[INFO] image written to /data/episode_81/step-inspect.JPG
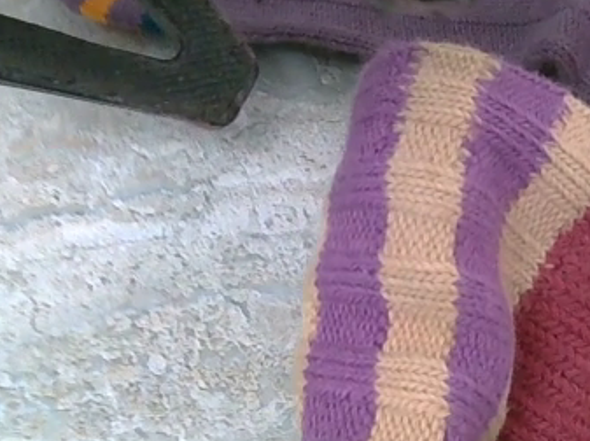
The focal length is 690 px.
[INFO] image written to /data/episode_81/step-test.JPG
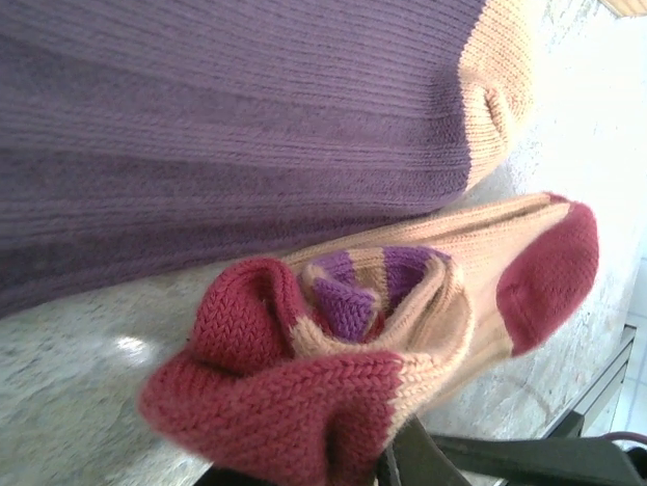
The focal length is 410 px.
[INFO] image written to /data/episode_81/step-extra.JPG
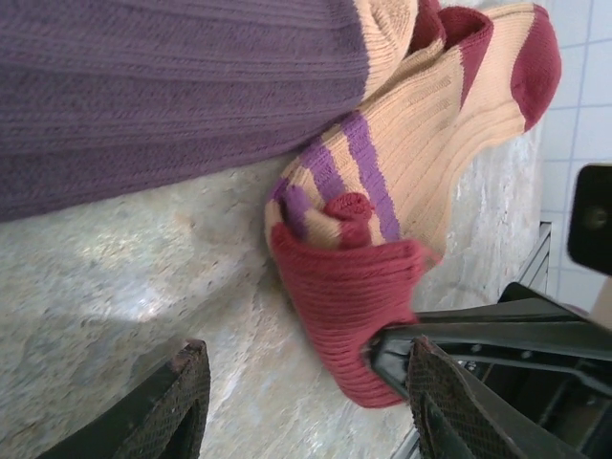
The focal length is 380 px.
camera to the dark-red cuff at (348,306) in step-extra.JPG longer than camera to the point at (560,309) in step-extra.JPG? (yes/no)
No.
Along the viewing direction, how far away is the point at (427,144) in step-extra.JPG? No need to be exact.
Roughly 164 millimetres.
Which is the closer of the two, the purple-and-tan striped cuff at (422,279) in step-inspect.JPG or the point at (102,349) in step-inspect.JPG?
The purple-and-tan striped cuff at (422,279) in step-inspect.JPG.
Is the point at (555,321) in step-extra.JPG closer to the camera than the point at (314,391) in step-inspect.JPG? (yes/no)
No.
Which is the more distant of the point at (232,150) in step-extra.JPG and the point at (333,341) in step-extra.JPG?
The point at (333,341) in step-extra.JPG.
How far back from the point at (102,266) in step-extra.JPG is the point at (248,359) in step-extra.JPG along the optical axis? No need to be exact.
Roughly 34 millimetres.
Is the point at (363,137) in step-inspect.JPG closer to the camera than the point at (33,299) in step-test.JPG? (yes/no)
No.
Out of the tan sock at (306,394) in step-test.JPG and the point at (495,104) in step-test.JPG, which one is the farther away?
The point at (495,104) in step-test.JPG.
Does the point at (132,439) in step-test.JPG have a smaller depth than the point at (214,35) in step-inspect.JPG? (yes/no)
Yes.
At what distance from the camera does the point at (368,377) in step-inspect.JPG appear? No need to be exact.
Roughly 83 millimetres.
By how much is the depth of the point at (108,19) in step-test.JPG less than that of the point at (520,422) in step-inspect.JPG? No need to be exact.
35 millimetres.
